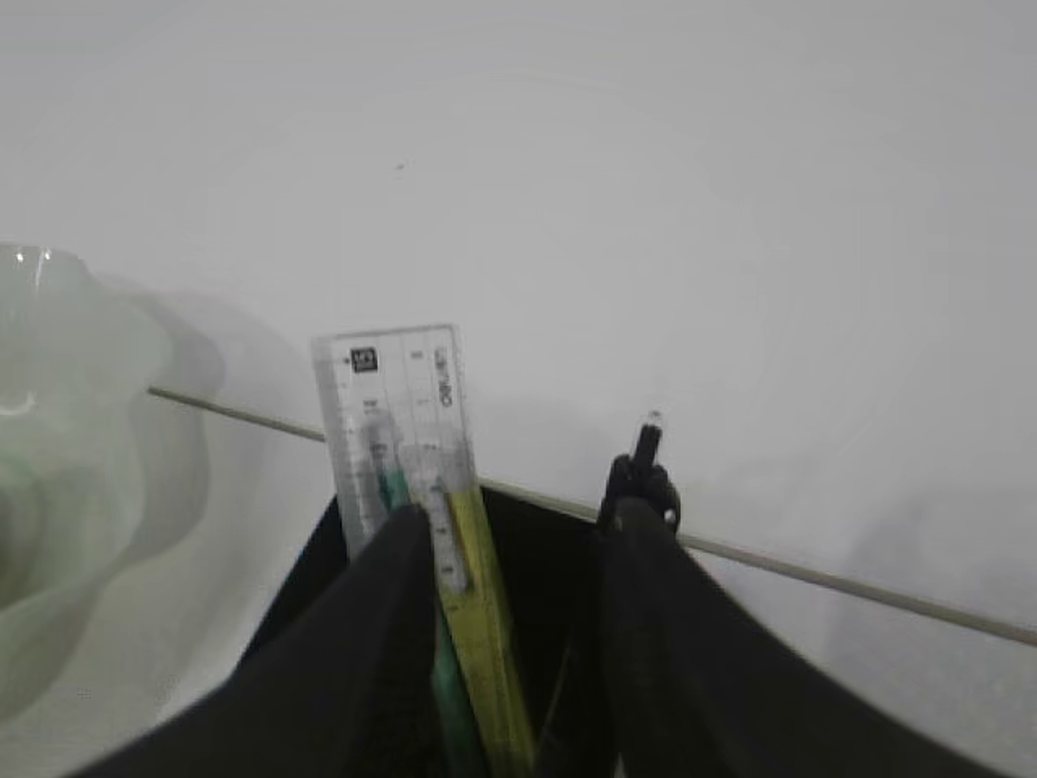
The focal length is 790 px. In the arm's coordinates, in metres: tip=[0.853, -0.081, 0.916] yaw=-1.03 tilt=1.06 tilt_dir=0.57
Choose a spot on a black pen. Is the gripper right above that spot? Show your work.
Black pen: pixel (642, 467)
Where the gripper would land: (531, 676)
Offset right in the image ≈ 0.024 m
Offset up in the image ≈ 0.024 m
Image right, in the arm's axes = (cos(yaw), sin(yaw)) = (cos(-1.03), sin(-1.03)) = (0.515, -0.857)
Image up, in the arm's axes = (-sin(yaw), cos(yaw)) = (0.857, 0.515)
Move = offset right × image right + offset up × image up = 0.024 × (0.515, -0.857) + 0.024 × (0.857, 0.515) = (0.033, -0.008) m
New position = tip + move = (0.853, -0.081) + (0.033, -0.008) = (0.886, -0.089) m
Length of the move = √(0.033² + (-0.008)²) = 0.034 m
Lined up (within 0.02 m)? 0.034 ≥ 0.02, so no
